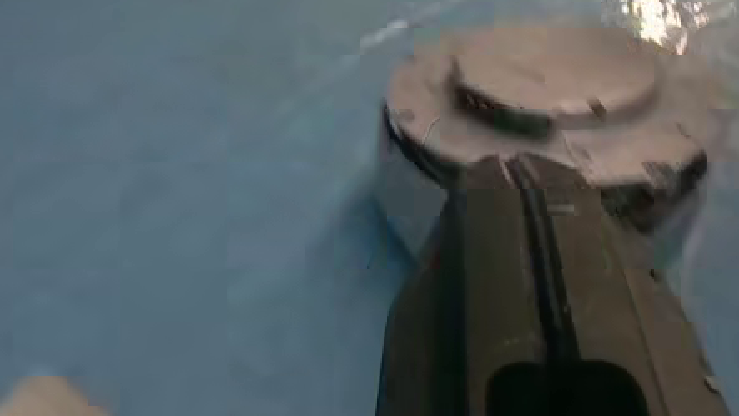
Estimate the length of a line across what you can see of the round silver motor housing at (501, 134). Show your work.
True size ≈ 8.7 cm
Edges: (381, 148), (713, 112)
Size in pixels = √((713 - 381)² + (148 - 112)²) = 334 px
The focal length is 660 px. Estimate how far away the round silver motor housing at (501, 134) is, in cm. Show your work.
Depth = focal length × true size / size in pixels = 660 × 8.7 / 334 = 17.2 cm
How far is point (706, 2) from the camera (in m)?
0.396
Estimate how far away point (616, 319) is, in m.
0.063
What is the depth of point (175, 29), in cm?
27.1
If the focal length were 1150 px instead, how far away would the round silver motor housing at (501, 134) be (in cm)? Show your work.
Depth = focal length × true size / size in pixels = 1150 × 8.7 / 334 = 30.0 cm
